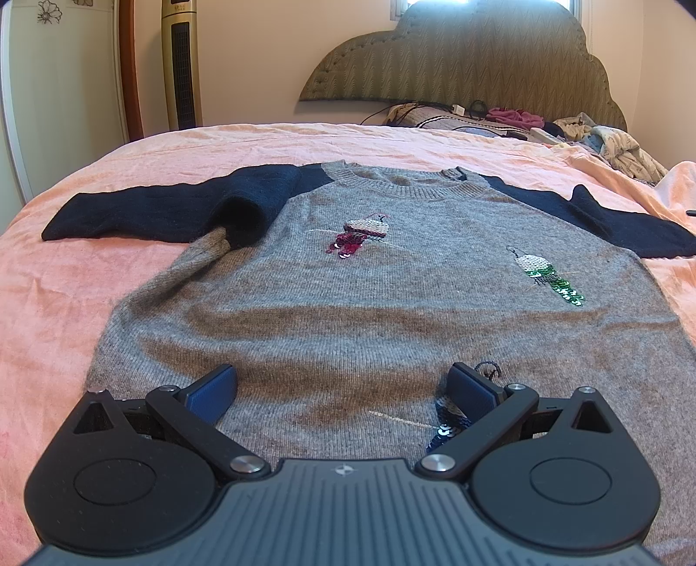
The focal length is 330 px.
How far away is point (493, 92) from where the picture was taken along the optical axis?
118.2 cm

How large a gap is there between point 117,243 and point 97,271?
0.131 ft

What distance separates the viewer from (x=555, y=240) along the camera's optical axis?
10.05 inches

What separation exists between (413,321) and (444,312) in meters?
0.021

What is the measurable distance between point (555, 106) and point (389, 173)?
158.9 centimetres

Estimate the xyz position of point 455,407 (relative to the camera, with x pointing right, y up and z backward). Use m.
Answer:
(0.048, -0.051, -0.128)

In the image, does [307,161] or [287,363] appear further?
[307,161]

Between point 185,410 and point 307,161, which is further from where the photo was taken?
point 307,161

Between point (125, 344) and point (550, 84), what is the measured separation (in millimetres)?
1866

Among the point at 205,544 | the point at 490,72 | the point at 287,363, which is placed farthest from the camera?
the point at 490,72

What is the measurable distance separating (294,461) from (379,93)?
1.399 meters

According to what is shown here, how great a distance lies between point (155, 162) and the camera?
1.327 feet

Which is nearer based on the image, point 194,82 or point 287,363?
point 287,363

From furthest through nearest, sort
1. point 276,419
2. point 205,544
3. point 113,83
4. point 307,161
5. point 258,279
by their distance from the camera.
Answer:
point 113,83
point 307,161
point 258,279
point 276,419
point 205,544

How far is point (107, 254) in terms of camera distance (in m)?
0.215

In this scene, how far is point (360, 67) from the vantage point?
1084mm

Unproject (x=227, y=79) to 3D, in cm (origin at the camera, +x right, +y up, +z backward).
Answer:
(-46.2, 84.2, -104.6)

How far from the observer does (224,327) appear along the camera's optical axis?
0.525 ft

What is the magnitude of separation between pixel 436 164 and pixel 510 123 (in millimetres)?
1041

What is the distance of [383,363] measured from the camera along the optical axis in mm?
146

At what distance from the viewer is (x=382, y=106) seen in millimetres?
1213

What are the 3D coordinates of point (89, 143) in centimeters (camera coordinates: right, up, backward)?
(-90.6, 52.4, -80.9)

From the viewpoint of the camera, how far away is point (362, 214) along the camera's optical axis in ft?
0.885
